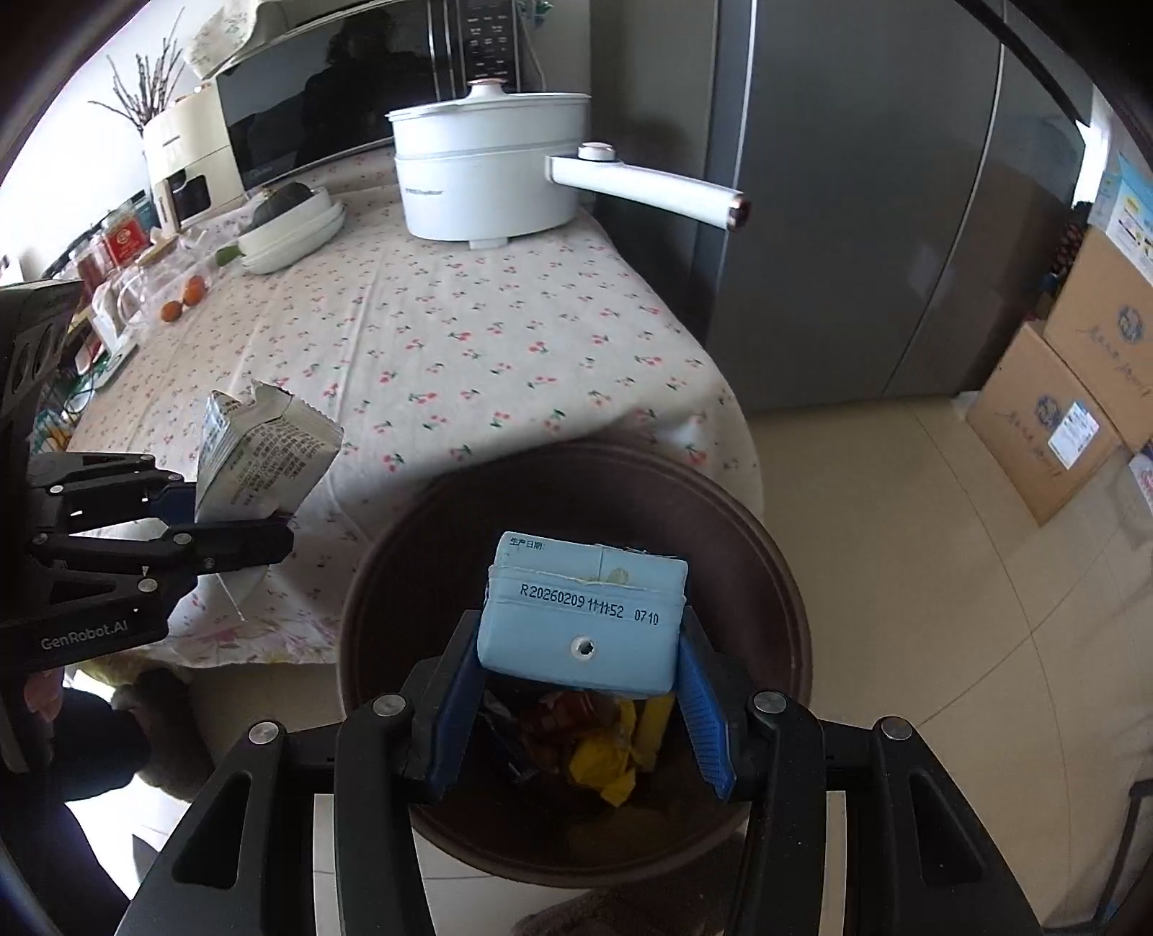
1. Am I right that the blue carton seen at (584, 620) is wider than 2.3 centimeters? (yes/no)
yes
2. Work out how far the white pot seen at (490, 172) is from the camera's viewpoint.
Roughly 34.6 centimeters from the viewpoint.
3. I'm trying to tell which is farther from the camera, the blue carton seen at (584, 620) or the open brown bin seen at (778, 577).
The open brown bin lies farther out.
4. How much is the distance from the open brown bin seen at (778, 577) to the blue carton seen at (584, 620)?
Close to 16.9 centimeters.
